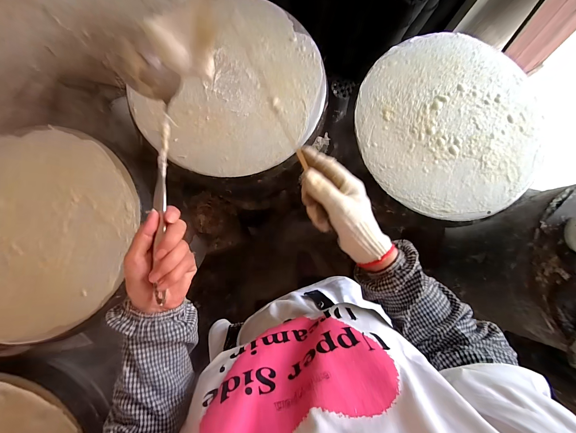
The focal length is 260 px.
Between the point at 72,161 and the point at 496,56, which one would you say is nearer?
the point at 72,161

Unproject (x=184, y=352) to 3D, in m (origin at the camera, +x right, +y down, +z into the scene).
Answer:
(-0.135, 0.177, 0.343)

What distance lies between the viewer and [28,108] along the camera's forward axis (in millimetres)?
693

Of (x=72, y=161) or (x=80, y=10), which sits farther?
(x=80, y=10)

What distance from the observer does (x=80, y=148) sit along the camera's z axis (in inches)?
20.12

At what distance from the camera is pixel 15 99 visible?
0.658 meters

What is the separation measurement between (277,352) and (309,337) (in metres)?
0.047

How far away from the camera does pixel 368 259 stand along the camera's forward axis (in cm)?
34.4

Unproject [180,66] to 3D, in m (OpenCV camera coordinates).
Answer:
(-0.134, -0.186, 0.329)

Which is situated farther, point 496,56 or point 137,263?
point 496,56

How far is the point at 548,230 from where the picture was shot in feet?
1.773

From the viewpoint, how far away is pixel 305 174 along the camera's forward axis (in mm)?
334

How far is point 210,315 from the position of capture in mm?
1319

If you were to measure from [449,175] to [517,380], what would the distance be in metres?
0.377

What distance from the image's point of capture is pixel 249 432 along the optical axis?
23.6 cm

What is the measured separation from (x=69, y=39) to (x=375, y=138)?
2.478 feet

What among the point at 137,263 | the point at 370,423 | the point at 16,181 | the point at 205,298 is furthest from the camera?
the point at 205,298

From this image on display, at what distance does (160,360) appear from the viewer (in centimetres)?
31.9

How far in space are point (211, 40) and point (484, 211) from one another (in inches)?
22.42

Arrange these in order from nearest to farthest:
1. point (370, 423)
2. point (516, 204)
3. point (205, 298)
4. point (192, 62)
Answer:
1. point (370, 423)
2. point (192, 62)
3. point (516, 204)
4. point (205, 298)

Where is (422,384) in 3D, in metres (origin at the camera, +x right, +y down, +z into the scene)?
(0.128, 0.161, 0.253)

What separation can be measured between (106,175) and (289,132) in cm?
36.3

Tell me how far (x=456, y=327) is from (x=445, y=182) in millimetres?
305
